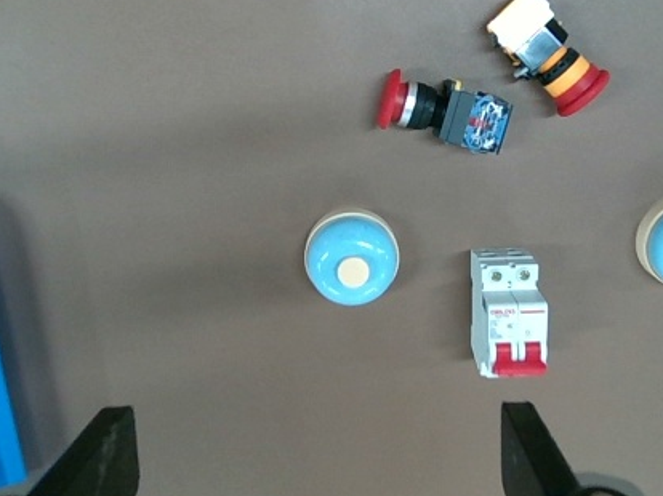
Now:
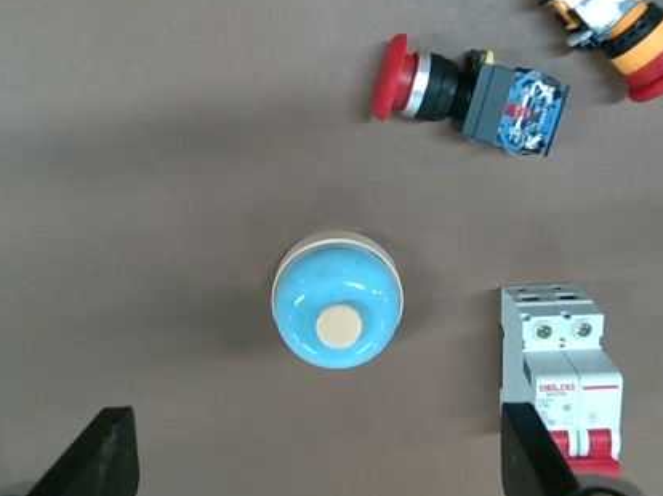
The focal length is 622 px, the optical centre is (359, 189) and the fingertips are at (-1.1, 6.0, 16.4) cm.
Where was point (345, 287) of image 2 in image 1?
[357, 246]
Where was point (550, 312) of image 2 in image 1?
[501, 263]
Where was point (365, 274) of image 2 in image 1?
[372, 237]
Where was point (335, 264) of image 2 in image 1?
[350, 230]
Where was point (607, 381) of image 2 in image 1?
[537, 307]
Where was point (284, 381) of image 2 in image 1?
[312, 315]
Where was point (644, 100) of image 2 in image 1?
[567, 114]
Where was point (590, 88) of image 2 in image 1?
[532, 106]
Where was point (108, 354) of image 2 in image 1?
[184, 298]
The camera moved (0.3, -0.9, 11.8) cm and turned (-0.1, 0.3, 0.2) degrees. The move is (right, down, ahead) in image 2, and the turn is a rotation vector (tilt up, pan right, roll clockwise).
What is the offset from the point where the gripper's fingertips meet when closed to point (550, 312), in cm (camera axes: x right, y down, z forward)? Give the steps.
In image 1: (501, 263)
Lens distortion: small
Corrected for the turn = (501, 263) rotated by (0.1, -0.3, -0.2) degrees = (498, 261)
Parallax in x = 498 - 550 = -52 px
Pixels from centre = 498 - 359 = 139 px
Depth = (focal length * move right - pixels from centre * move ahead) / parallax = (622 * 0.3 - 139 * 11.8) / (-52) = (186.6 - 1640.2) / (-52) = -1453.6 / (-52) = 28.0 cm
Right of the camera = (x - centre x) * depth / focal length = (550 - 359) * 28.0 / 622 = 8.6 cm
Down from the camera = (y - centre y) * depth / focal length = (312 - 189) * 28.0 / 622 = 5.5 cm
From the fingertips = (right, down, depth) - fingertips = (8.6, 5.5, 28.0) - (-1.1, 6.0, 16.4) = (9.7, -0.5, 11.6) cm
Between the fingers? no
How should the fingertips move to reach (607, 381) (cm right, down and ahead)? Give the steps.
In image 1: (537, 307)
Lens distortion: small
Corrected for the turn = (537, 307) rotated by (0.1, -0.3, -0.2) degrees = (534, 305)
Parallax in y = 305 - 381 = -76 px
Pixels from centre = 305 - 189 = 116 px
Depth = (focal length * move down - pixels from centre * move ahead) / parallax = (622 * (-0.9) - 116 * 11.8) / (-76) = (-559.8 - 1368.8) / (-76) = -1928.6 / (-76) = 25.4 cm
Right of the camera = (x - centre x) * depth / focal length = (607 - 359) * 25.4 / 622 = 10.1 cm
Down from the camera = (y - centre y) * depth / focal length = (381 - 189) * 25.4 / 622 = 7.8 cm
From the fingertips = (right, down, depth) - fingertips = (10.1, 7.8, 25.4) - (-1.1, 6.0, 16.4) = (11.2, 1.8, 9.0) cm
Between the fingers? no
